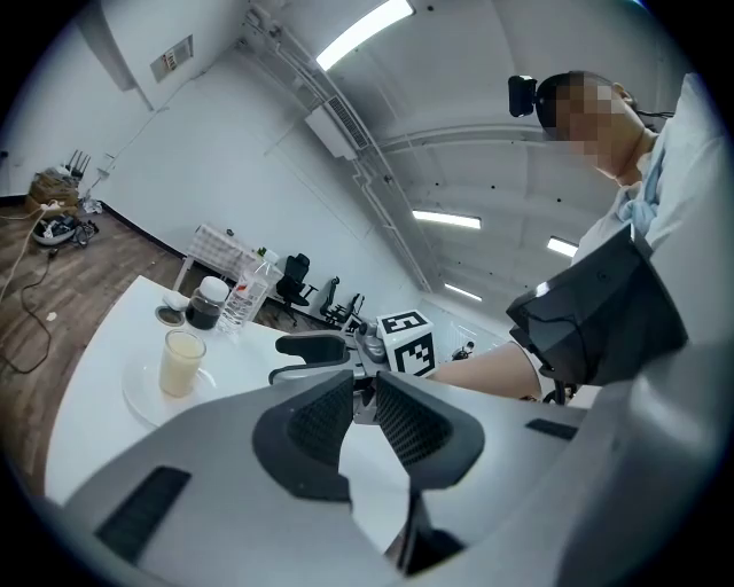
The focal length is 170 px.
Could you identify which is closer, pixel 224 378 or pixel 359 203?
pixel 224 378

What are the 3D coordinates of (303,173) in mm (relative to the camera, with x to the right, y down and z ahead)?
(-1060, -1985, 2536)

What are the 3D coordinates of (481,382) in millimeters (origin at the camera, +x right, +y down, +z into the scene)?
(160, 128, 200)

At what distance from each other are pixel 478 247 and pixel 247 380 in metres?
4.724

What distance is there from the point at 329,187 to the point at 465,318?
526.6cm

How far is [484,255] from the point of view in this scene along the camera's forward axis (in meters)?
3.844

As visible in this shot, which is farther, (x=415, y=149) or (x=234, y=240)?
(x=415, y=149)

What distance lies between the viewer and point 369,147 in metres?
2.473

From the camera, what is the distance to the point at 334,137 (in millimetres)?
2111

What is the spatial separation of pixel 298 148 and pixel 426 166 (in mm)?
2216

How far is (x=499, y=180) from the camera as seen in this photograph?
6.574ft

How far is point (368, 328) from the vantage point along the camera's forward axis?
22.7 cm

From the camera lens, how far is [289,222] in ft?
8.900

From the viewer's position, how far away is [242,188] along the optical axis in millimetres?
2007

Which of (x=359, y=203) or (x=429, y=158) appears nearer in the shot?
(x=429, y=158)

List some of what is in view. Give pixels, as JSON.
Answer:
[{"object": "cup", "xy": [182, 361]}]

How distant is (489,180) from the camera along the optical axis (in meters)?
2.129

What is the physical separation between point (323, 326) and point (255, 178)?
10.175 feet
